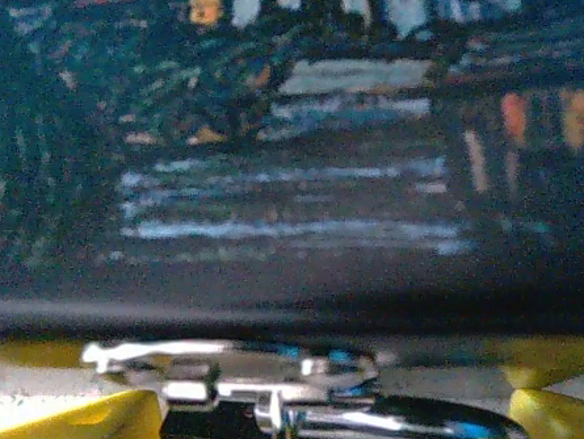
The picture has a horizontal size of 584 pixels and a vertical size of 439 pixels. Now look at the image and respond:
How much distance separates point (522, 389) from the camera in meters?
0.083

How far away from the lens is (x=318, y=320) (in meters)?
0.057

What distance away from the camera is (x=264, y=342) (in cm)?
6.0

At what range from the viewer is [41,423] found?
0.261 feet

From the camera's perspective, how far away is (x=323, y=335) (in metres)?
0.059

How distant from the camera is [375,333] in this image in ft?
0.190

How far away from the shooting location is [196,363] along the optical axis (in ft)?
0.215

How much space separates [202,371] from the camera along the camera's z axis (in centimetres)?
6.7

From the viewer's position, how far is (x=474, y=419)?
0.238 ft
